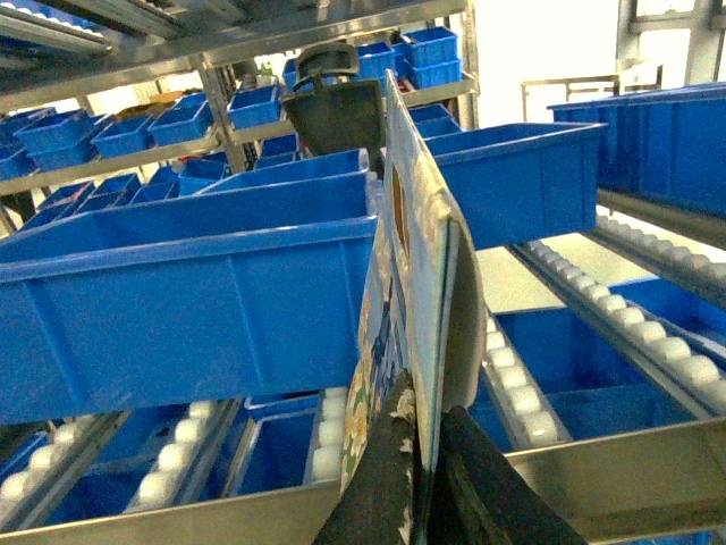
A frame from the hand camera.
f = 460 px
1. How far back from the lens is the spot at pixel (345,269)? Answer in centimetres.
Around 39.7 cm
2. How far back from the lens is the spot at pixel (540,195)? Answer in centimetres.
Around 74.1 cm
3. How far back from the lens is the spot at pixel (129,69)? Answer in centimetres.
Around 110.9 cm
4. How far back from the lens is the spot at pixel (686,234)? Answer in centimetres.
Around 73.1 cm
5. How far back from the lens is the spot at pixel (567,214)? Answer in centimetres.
Around 75.8 cm
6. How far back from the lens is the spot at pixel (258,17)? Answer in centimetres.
Around 97.1 cm
